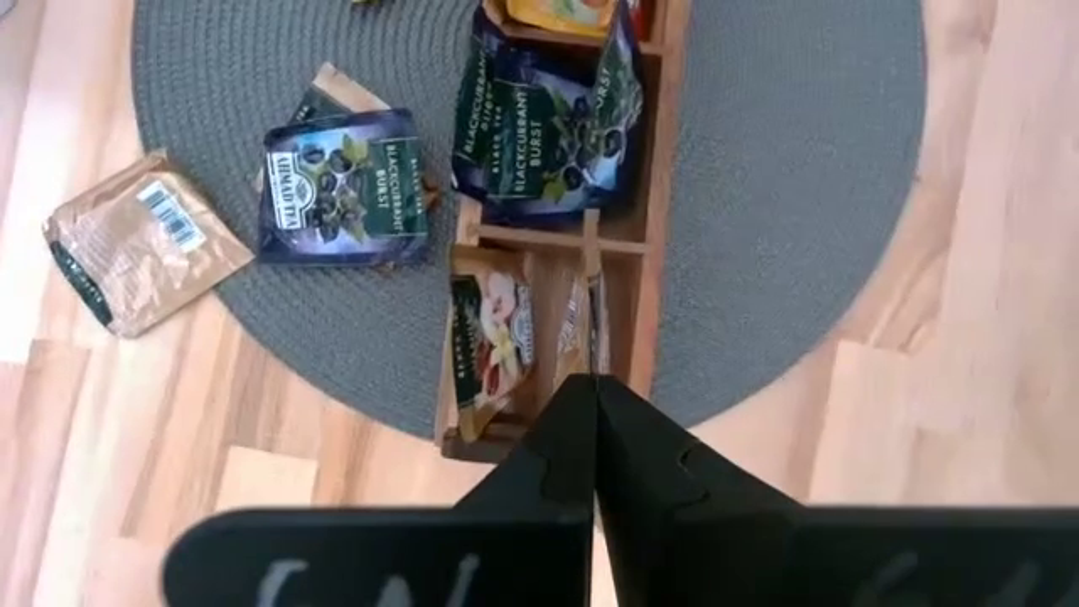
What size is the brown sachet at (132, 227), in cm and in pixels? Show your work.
Actual size ≈ 6.3 cm
Edge pixels: (102, 182), (184, 304)
Size in the image = √((184 - 102)² + (304 - 182)²) = 147 px
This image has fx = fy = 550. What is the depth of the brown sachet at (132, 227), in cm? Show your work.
Distance = focal length × actual size / size in the image = 550 × 6.3 / 147 = 23.6 cm
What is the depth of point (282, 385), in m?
0.25
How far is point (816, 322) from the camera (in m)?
0.26
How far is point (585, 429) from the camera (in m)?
0.08
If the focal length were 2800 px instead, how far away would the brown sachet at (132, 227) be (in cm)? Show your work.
Distance = focal length × actual size / size in the image = 2800 × 6.3 / 147 = 120.0 cm
